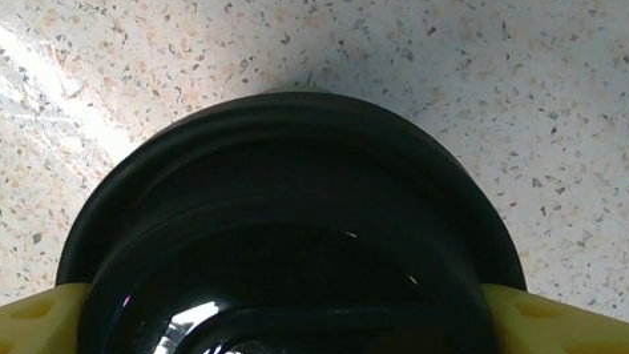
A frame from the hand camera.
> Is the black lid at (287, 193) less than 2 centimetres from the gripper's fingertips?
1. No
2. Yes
1
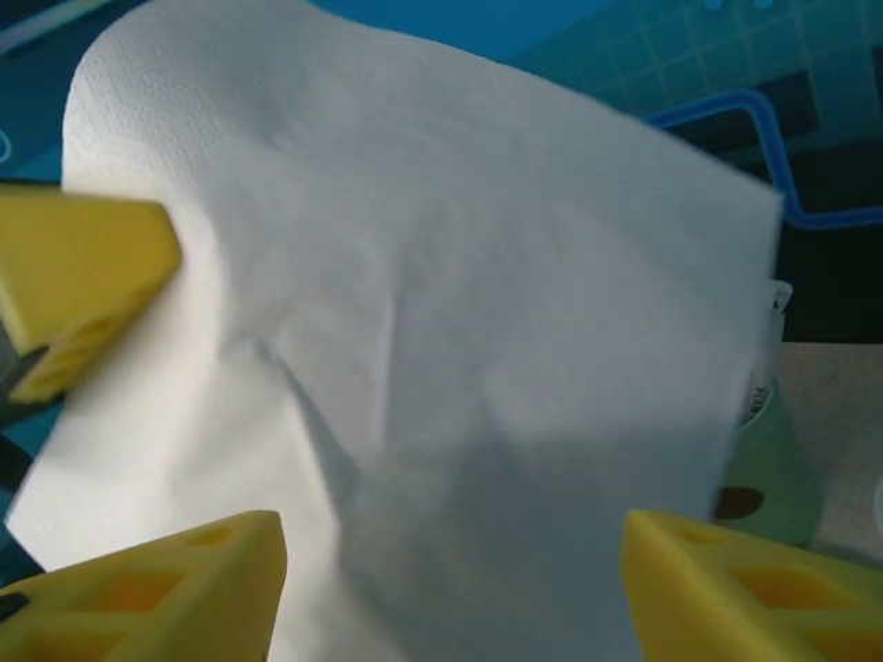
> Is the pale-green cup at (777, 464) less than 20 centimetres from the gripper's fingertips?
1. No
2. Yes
1
